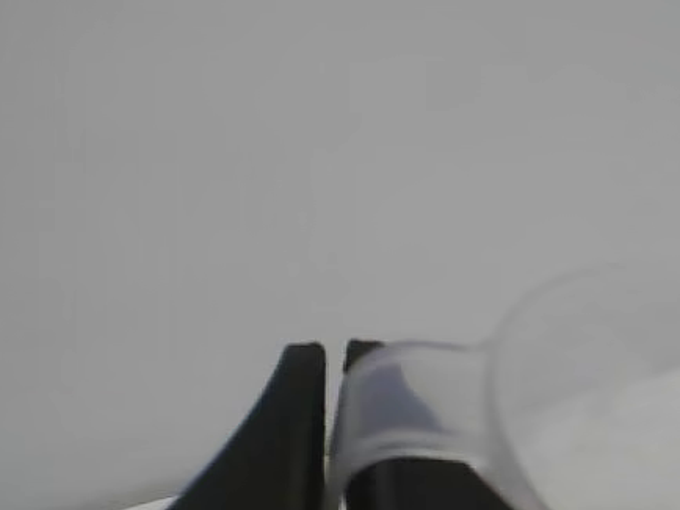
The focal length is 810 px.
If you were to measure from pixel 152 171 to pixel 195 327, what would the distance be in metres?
0.091

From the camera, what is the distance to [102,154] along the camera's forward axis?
1.220 ft

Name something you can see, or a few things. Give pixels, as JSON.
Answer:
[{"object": "cup", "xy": [641, 440]}]

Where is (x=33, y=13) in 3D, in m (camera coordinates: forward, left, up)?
(0.336, 0.128, 0.102)

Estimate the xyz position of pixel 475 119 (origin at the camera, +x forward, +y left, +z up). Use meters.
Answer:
(0.393, -0.066, 0.066)

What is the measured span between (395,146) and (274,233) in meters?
0.075

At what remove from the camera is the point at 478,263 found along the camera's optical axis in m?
0.439

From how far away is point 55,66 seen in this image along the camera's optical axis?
1.144 ft

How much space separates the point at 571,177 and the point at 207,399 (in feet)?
0.745

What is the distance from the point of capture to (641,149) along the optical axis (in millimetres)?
415

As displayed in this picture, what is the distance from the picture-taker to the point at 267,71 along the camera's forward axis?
36.5 centimetres

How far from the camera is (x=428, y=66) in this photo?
1.233 feet

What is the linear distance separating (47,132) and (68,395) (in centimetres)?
14.5

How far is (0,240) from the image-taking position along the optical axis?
15.01 inches

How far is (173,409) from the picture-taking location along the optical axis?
44.4cm
